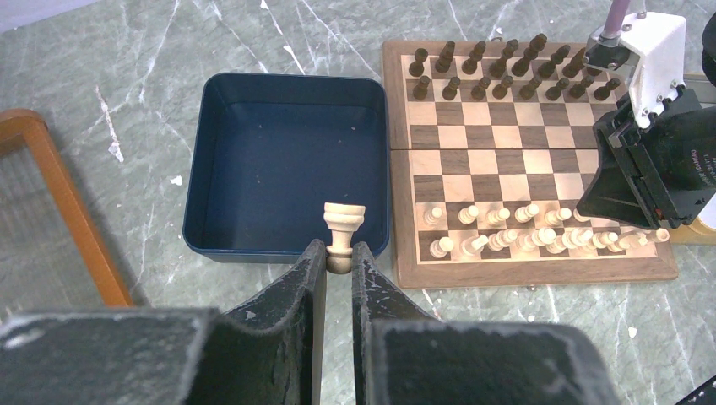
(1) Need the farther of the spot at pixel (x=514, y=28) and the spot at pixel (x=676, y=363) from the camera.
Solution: The spot at pixel (x=514, y=28) is deeper.
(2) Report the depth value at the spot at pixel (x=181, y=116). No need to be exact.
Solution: Depth: 414 mm.
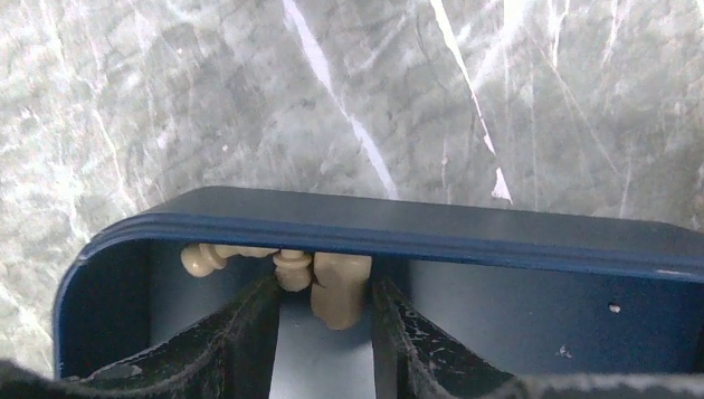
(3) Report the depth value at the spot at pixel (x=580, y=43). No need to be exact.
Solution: Depth: 149 mm.
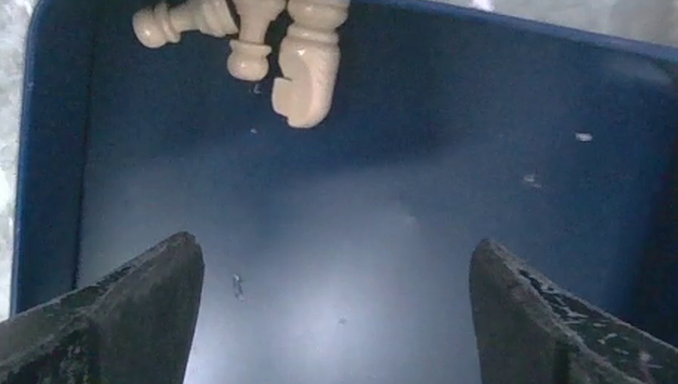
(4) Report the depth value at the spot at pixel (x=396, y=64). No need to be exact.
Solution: Depth: 193 mm.
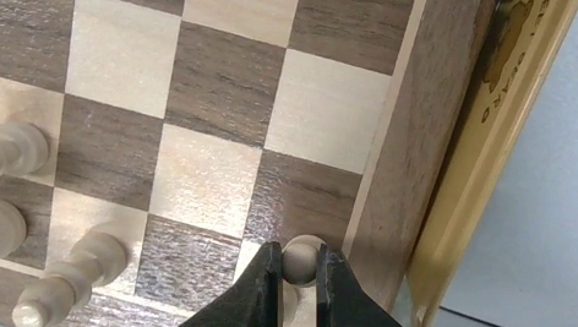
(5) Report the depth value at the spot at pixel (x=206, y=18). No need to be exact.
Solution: Depth: 153 mm.
